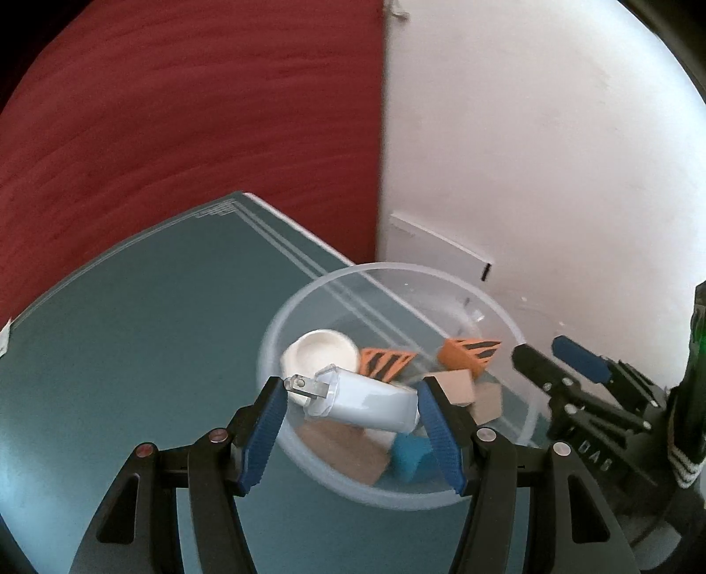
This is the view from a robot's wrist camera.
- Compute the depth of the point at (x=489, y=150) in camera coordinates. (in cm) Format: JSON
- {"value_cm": 55.6}
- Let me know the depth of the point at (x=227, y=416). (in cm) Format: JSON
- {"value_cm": 19.8}
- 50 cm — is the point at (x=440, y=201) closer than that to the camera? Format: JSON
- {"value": false}
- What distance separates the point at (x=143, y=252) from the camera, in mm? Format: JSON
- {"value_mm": 358}
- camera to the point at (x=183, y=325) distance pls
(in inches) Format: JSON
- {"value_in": 10.3}
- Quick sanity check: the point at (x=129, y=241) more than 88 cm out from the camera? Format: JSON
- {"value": false}
